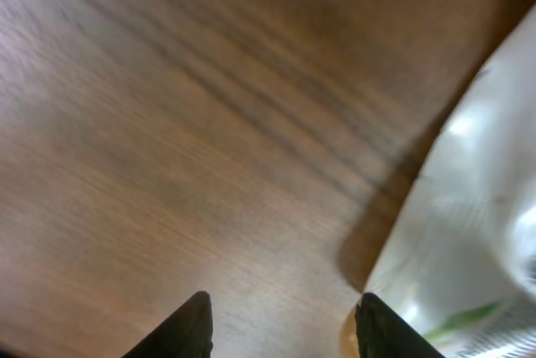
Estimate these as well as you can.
Q: Teleop check — nudging the hand 6 centimetres forward, would it still be short of the white Pantene tube? Answer yes or no.
A: no
Q: The white Pantene tube right of the gripper? Answer yes or no.
A: yes
